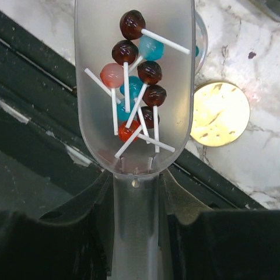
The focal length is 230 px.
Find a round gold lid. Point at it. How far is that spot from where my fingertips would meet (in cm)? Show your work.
Where the fingertips would meet: pixel (140, 171), depth ≈ 14.9 cm
Round gold lid: pixel (220, 113), depth ≈ 28.5 cm
Ahead = object depth - fingertip depth = 28.5 - 14.9 = 13.6 cm
Right of the fingertips ≈ 9.5 cm
Down from the fingertips ≈ -5.4 cm
Total distance = √(ahead² + right² + down²) = √(13.6² + 9.5² + (-5.4)²) = 17.4 cm
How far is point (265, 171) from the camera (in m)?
0.320
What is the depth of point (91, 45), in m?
0.118
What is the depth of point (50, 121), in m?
0.300
